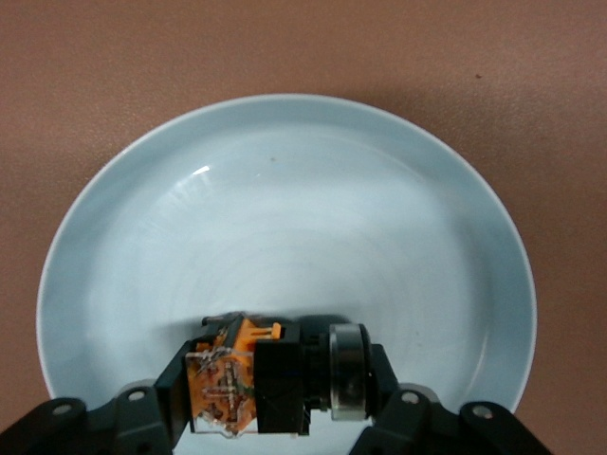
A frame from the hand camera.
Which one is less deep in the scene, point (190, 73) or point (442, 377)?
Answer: point (190, 73)
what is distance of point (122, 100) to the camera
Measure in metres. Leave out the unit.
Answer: 0.135
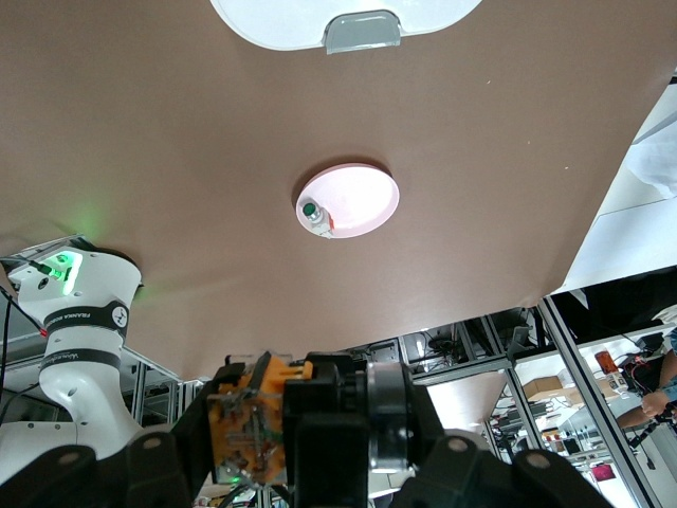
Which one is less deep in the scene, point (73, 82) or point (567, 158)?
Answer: point (73, 82)
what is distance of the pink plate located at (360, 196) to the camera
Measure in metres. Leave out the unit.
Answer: 0.719
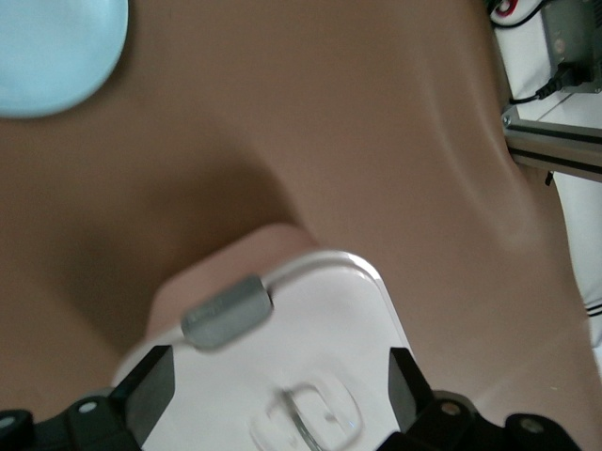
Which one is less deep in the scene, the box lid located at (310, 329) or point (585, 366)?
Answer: box lid located at (310, 329)
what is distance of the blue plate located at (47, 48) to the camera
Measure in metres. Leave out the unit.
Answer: 0.292
